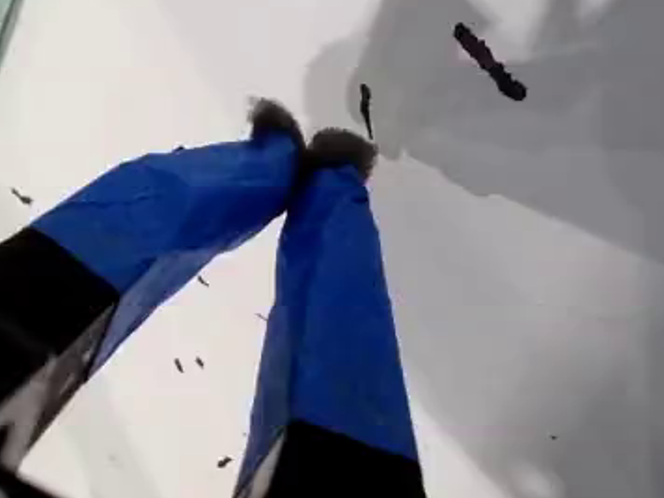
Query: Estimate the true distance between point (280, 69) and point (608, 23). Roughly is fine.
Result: approximately 6 centimeters
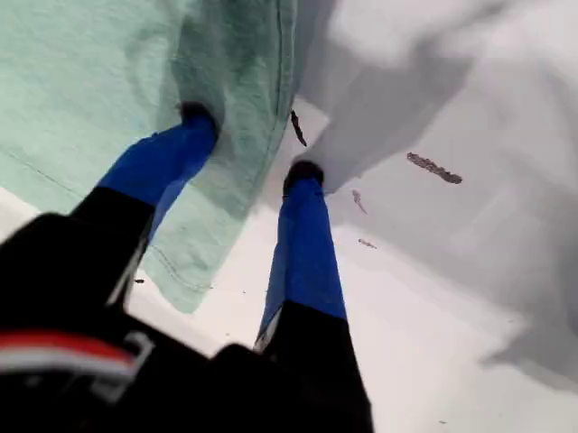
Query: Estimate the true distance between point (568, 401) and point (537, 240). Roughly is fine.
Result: approximately 8 centimeters
